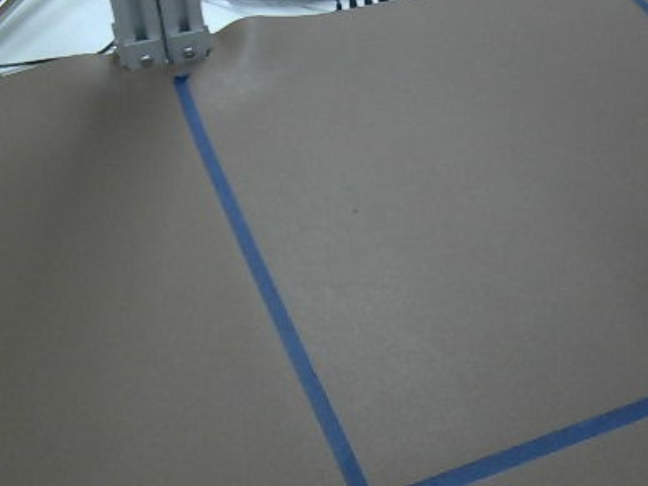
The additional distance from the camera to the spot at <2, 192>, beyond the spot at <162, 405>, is 97 millimetres.
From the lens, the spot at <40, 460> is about 387 millimetres away.
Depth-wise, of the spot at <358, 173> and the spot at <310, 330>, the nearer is the spot at <310, 330>.
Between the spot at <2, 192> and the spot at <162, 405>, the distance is 197 millimetres.
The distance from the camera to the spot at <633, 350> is 439 millimetres.
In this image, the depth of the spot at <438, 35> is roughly 630 millimetres.
